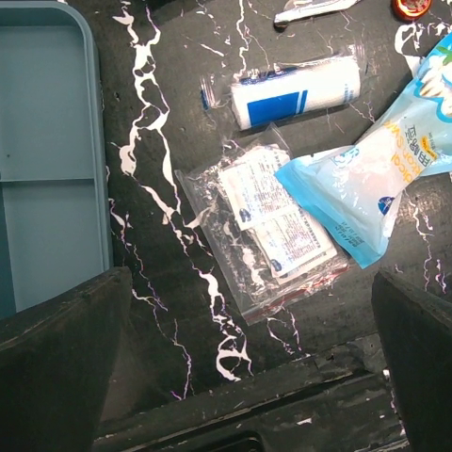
fingertips—the blue pouch near [439, 132] distance (cm)? Roughly is fine.
=> 20 centimetres.
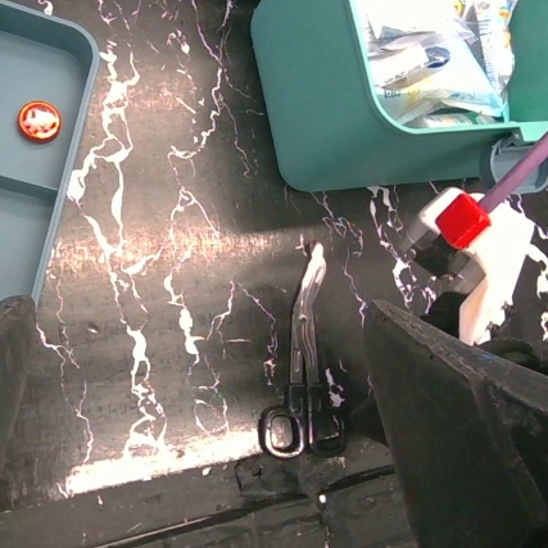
fingertips—the small orange-red disc near [40, 117] distance (cm)? Roughly is fine.
=> 24 centimetres.
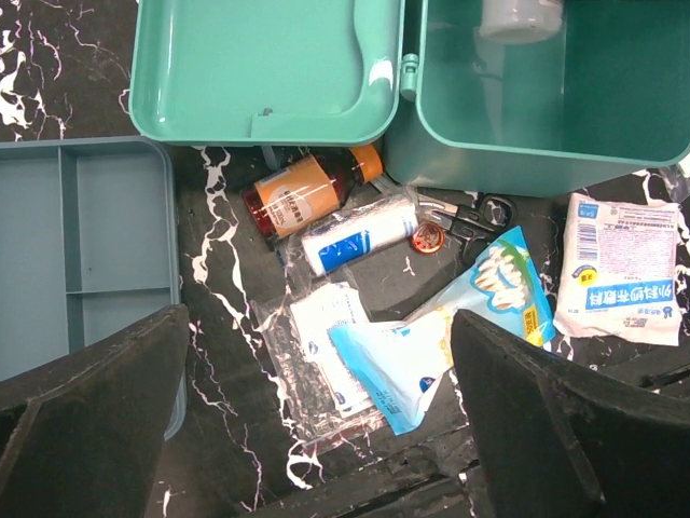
fingertips—the white pouch near [617, 294] distance (cm)? Roughly is fine.
=> 31 centimetres.
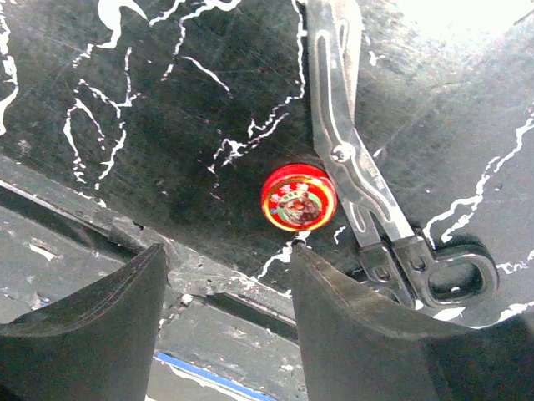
fingertips—the scissors near [401, 263] distance (cm)? Roughly is fine.
=> 7 centimetres.
